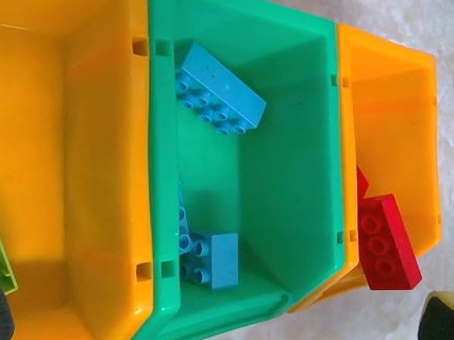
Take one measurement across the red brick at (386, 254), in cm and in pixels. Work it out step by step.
Real size: about 6.6 cm
Opposite edges: (366, 198), (399, 289)
Size in pixels = sqrt((399 - 366)^2 + (289 - 198)^2) = 97 px
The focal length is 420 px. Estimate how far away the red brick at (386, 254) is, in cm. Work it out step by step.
Depth = focal length * real size / size in pixels = 420 * 6.6 / 97 = 28.6 cm
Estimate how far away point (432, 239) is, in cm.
30.8
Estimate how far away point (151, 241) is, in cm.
16.5
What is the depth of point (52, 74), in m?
0.22
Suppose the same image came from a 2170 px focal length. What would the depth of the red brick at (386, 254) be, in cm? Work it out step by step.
Depth = focal length * real size / size in pixels = 2170 * 6.6 / 97 = 147.6 cm
